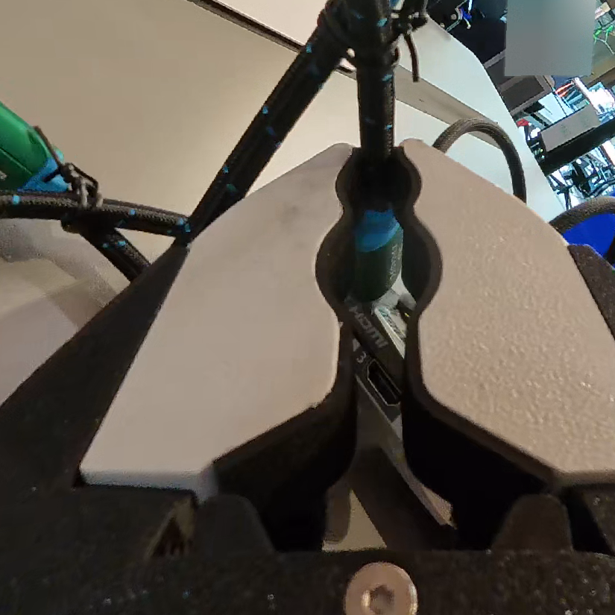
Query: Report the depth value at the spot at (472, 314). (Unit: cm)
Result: 8
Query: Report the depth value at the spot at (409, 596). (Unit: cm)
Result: 6
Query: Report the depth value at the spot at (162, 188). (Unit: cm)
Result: 20
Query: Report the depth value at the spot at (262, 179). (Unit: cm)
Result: 24
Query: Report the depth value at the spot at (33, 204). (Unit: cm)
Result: 13
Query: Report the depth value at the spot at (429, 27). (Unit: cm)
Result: 63
